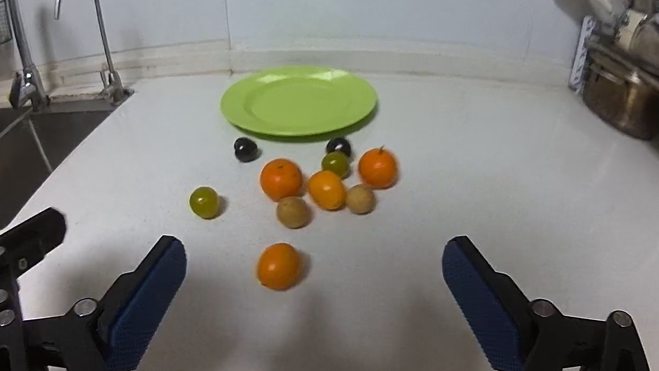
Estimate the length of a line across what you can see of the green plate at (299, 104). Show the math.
Actual span ≈ 21.1 cm
Edge pixels: (220, 103), (377, 103)
Span in the image = 377 − 220 = 157 px
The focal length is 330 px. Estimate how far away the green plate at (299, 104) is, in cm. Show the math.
Depth = focal length × actual span ÷ span in the image = 330 × 21.1 ÷ 157 = 44.4 cm
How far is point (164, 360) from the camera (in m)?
0.16
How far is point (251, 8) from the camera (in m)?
0.53
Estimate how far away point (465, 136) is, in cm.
38.7
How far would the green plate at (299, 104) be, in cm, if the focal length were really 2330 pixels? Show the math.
Depth = focal length × actual span ÷ span in the image = 2330 × 21.1 ÷ 157 = 313.1 cm
